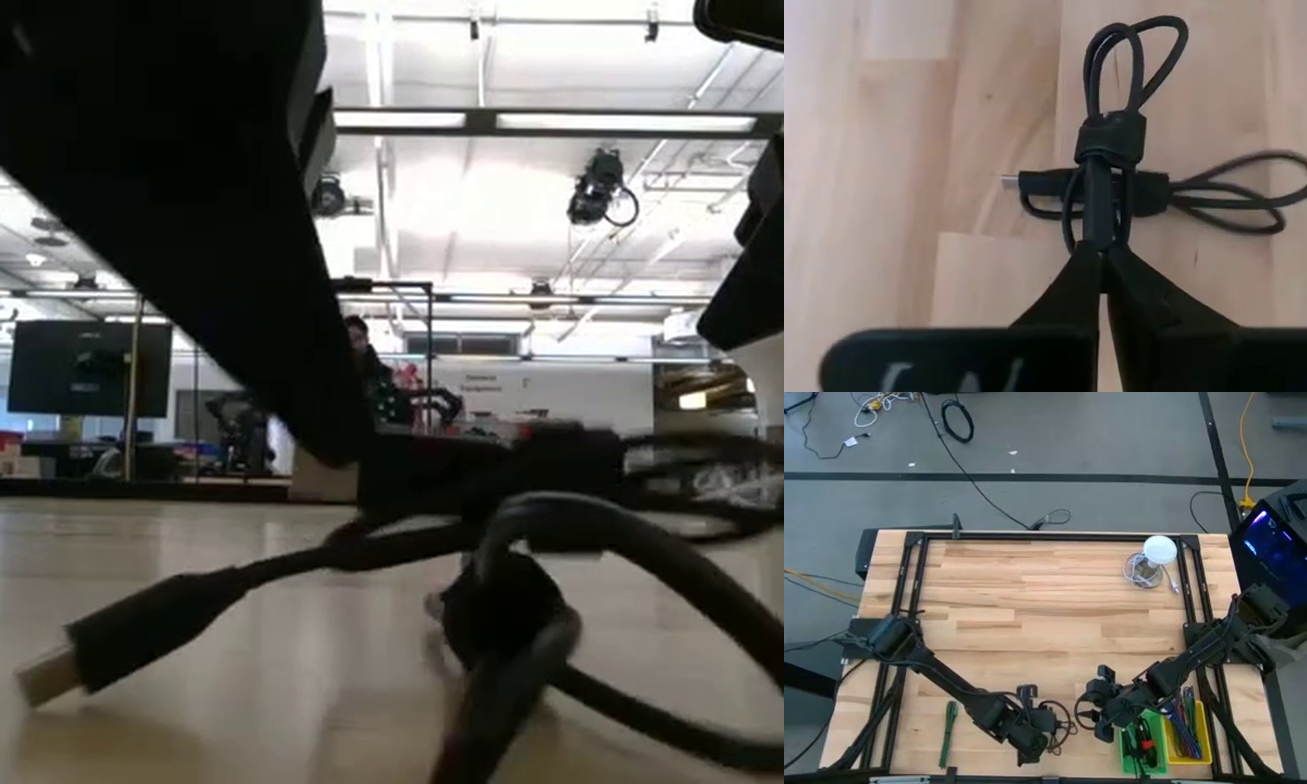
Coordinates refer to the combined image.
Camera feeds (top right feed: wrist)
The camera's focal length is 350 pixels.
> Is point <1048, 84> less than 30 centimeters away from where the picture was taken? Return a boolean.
true
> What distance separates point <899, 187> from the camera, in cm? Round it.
Looks like 16 centimeters.
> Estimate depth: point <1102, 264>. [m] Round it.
The camera is 0.09 meters from point <1102, 264>.
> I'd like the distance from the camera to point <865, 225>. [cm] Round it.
Point <865, 225> sits about 16 centimeters away.
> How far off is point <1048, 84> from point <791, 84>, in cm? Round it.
Roughly 12 centimeters in a straight line.
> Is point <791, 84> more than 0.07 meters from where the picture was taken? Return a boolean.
true
